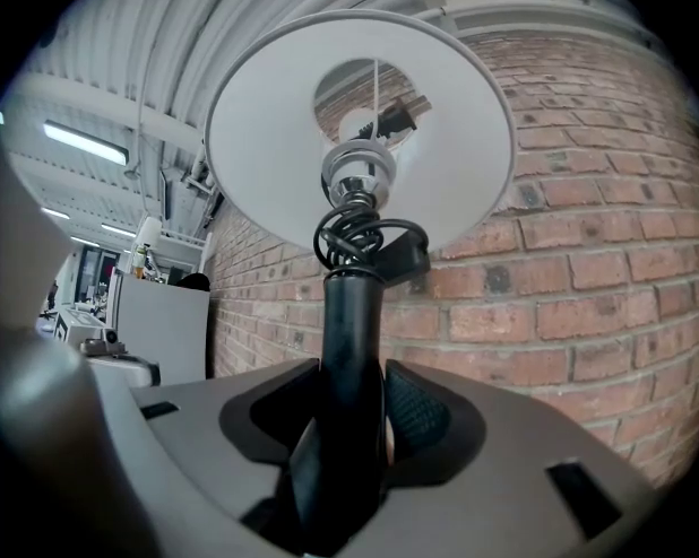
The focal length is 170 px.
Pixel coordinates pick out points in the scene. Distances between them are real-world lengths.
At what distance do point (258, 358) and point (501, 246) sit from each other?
0.67 metres

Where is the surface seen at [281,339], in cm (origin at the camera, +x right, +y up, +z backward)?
(-18.6, -16.4, -43.2)

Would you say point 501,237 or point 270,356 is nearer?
point 501,237

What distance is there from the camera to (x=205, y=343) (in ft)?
2.51

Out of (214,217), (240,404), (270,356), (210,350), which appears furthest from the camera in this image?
(214,217)

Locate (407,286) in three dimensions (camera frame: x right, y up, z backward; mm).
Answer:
(91, -12, -260)

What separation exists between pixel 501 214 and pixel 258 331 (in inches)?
26.49

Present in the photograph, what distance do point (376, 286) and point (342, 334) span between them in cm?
3.4

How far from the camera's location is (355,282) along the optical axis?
97 mm

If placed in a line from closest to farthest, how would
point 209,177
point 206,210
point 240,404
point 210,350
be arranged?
point 240,404 → point 210,350 → point 209,177 → point 206,210

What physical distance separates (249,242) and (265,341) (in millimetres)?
477

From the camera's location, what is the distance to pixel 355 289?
0.10 m

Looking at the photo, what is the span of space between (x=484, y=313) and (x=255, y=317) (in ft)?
2.06

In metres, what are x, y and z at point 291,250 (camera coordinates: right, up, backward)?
(-0.169, 0.084, -0.478)

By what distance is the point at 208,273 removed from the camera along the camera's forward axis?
129.4cm

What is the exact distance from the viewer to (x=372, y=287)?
0.321 ft

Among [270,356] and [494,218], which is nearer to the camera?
[494,218]

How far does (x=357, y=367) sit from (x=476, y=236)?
0.24m

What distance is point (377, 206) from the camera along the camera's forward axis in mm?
115

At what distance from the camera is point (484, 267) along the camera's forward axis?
0.648 feet

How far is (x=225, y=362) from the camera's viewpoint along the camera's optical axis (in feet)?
2.28

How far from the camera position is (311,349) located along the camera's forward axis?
358 mm

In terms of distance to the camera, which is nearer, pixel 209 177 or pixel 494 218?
pixel 494 218
